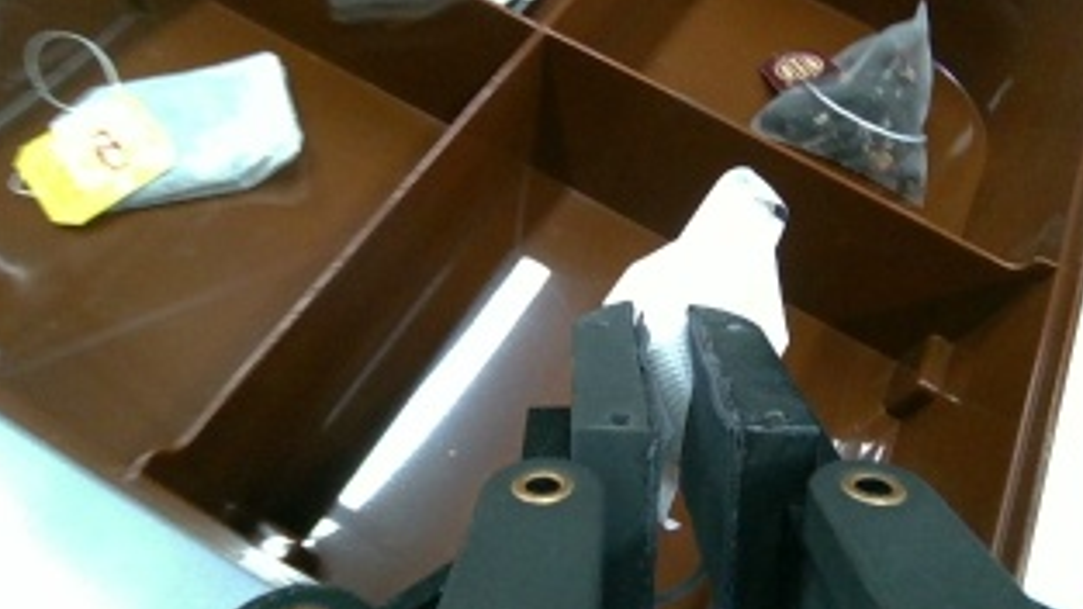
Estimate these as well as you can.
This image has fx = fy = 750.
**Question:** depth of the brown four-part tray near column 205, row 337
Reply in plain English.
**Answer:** The range from the camera to the brown four-part tray near column 205, row 337 is 0.18 metres.

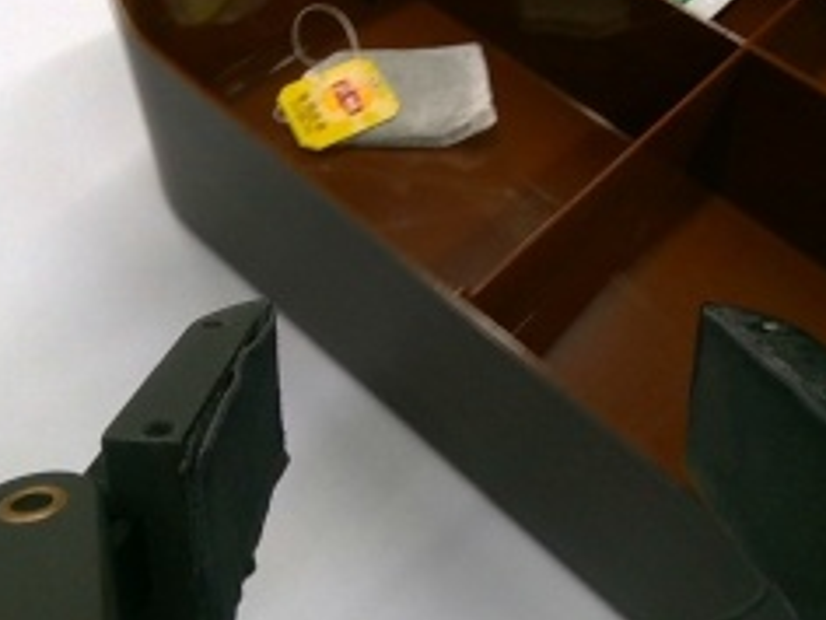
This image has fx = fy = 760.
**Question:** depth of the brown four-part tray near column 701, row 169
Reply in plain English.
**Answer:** The range from the camera to the brown four-part tray near column 701, row 169 is 0.23 metres.

